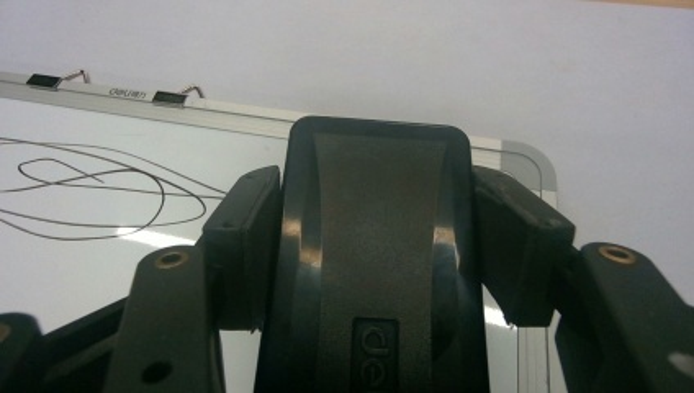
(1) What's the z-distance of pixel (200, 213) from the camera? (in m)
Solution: 0.169 metres
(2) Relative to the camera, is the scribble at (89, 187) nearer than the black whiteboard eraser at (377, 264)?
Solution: no
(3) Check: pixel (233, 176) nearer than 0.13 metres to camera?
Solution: no
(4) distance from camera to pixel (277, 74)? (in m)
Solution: 0.218 metres
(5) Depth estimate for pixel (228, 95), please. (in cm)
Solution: 21.1 centimetres
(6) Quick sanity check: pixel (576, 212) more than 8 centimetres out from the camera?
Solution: yes
